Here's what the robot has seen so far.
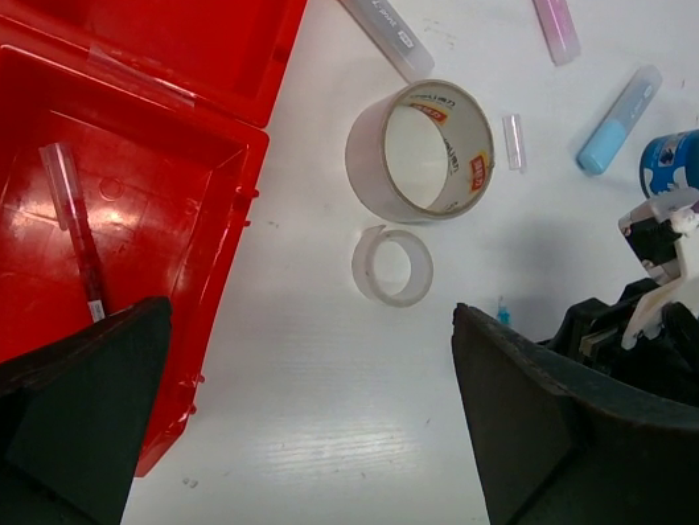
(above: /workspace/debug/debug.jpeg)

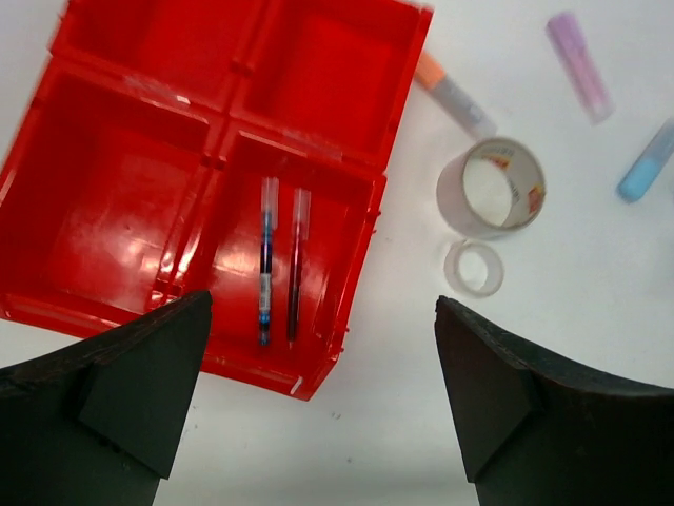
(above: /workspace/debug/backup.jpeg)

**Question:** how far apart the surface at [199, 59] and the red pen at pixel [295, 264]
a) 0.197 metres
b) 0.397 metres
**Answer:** a

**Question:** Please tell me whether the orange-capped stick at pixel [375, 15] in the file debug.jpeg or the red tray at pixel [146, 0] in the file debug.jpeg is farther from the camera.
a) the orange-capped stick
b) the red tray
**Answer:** a

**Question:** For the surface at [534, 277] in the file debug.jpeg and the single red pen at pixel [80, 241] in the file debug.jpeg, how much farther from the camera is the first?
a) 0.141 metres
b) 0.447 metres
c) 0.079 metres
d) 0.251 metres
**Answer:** a

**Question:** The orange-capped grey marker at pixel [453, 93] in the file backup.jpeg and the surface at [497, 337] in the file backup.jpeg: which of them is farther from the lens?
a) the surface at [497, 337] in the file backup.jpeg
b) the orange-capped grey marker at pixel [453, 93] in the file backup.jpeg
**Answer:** b

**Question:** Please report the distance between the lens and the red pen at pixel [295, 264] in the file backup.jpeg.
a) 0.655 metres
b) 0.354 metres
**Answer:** b

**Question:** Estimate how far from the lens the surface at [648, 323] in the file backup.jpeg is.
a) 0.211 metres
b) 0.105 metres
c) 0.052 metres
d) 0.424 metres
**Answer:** d

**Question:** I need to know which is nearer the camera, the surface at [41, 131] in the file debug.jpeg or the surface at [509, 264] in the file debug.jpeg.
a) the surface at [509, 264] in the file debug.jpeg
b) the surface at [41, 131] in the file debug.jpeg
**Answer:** b

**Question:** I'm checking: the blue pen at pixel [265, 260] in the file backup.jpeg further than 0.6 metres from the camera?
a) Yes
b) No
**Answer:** b

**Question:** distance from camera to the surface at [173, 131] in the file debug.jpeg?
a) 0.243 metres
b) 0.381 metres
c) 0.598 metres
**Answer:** a

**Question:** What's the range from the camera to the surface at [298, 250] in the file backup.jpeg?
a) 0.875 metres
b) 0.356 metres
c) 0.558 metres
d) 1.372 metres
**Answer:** b

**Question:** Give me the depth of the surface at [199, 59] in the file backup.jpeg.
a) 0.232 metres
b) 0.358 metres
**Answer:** b

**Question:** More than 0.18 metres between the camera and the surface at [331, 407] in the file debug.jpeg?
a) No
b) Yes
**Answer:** b

